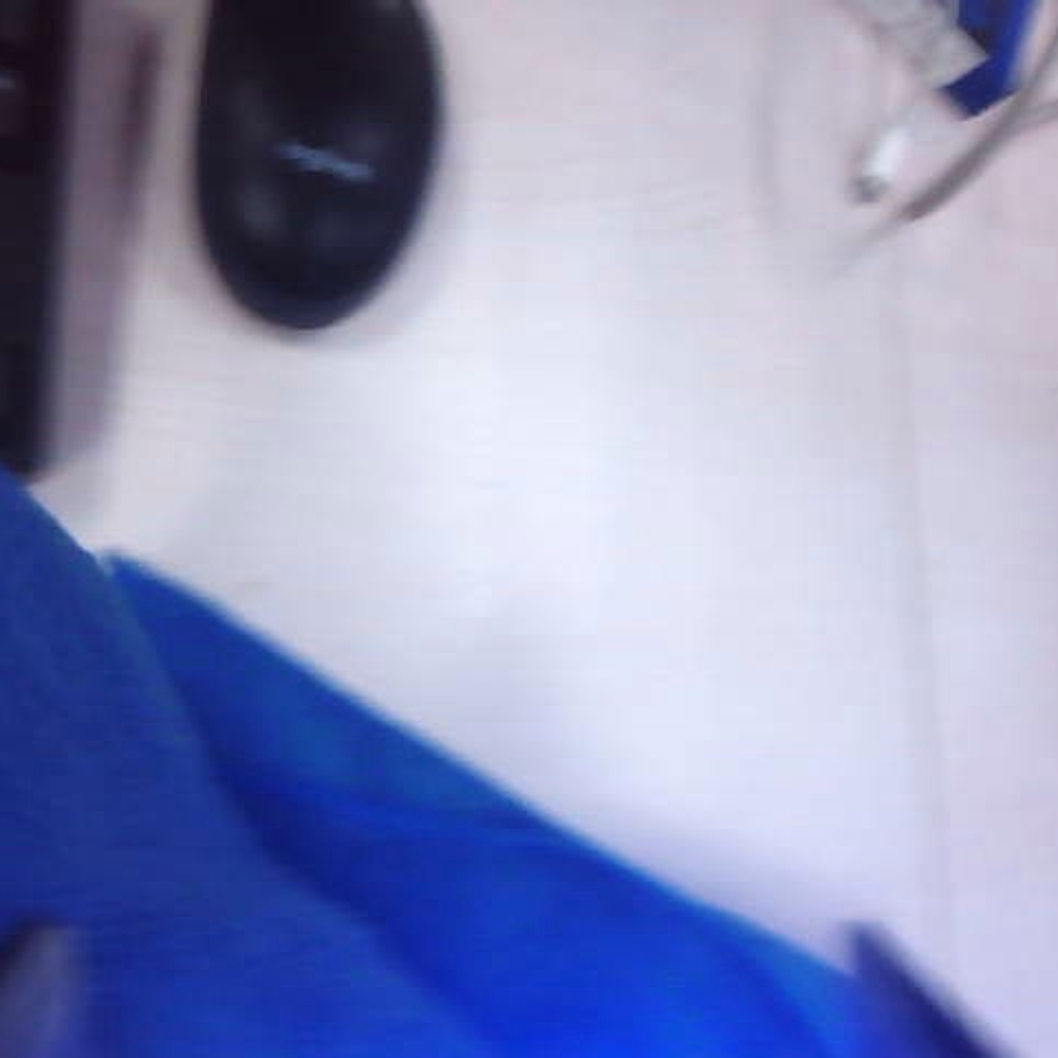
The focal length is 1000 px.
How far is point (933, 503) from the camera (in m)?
0.37
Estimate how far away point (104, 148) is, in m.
0.25
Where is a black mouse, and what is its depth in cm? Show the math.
Position in the image: (318, 111)
Edge pixels: (199, 164), (433, 164)
Size in the image = 433 - 199 = 234 px
Physical size ≈ 5.7 cm
Depth = focal length × physical size / size in the image = 1000 × 5.7 / 234 = 24.4 cm
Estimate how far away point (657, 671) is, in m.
0.30
